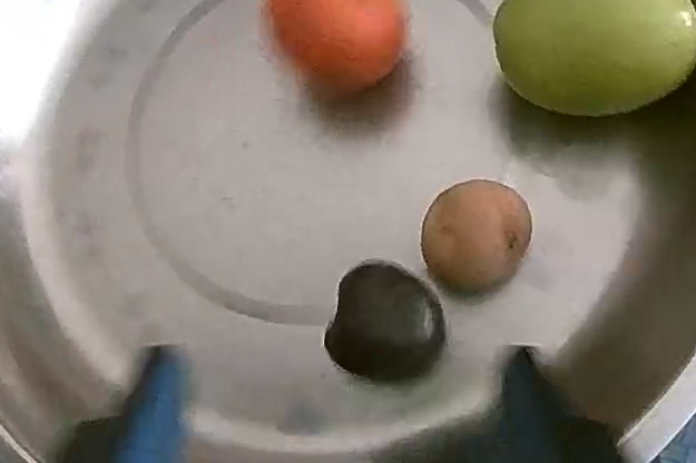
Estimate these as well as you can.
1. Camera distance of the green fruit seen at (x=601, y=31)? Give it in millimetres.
140 millimetres
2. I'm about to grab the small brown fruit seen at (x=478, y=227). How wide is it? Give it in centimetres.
2.4 centimetres
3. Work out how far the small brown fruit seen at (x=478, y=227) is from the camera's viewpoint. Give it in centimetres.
14.4 centimetres
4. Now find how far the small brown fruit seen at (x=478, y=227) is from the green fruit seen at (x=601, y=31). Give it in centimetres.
5.1 centimetres
